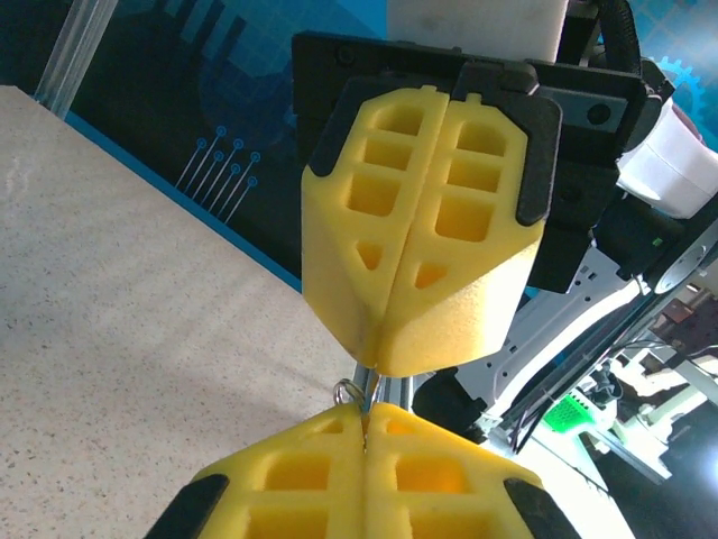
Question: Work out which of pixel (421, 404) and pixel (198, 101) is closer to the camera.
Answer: pixel (421, 404)

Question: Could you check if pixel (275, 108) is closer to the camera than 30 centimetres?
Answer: No

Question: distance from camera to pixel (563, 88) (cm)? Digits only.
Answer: 12.5

